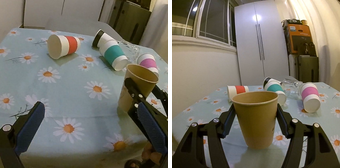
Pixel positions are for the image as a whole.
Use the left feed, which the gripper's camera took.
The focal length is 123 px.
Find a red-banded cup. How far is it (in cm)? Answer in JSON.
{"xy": [63, 47], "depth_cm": 33.5}
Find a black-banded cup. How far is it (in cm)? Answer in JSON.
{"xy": [101, 38], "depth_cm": 45.2}
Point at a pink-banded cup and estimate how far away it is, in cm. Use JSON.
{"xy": [149, 63], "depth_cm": 38.4}
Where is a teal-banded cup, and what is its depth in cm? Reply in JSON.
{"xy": [114, 55], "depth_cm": 38.0}
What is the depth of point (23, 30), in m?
0.47
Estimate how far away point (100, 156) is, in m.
0.19
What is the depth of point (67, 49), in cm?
35.3
